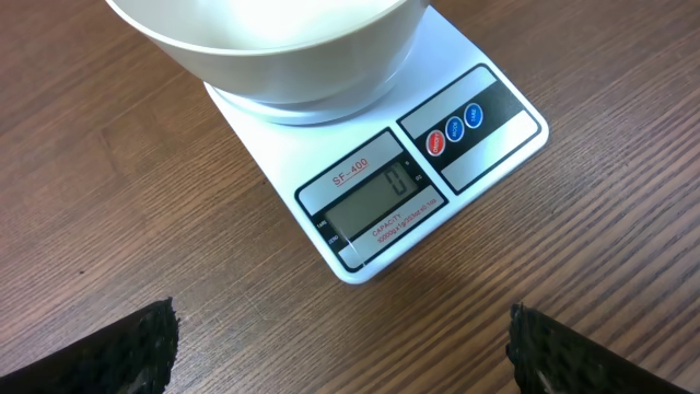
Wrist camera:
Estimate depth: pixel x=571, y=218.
It's 0.207 m away.

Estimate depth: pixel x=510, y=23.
It's 0.251 m away.

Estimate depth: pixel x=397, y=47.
It's 0.170 m away.

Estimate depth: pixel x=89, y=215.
It's 0.229 m away.

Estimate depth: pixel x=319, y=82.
It's 0.157 m away.

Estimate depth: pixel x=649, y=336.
It's 0.185 m away.

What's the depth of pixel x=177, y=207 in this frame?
I'd say 0.226 m.

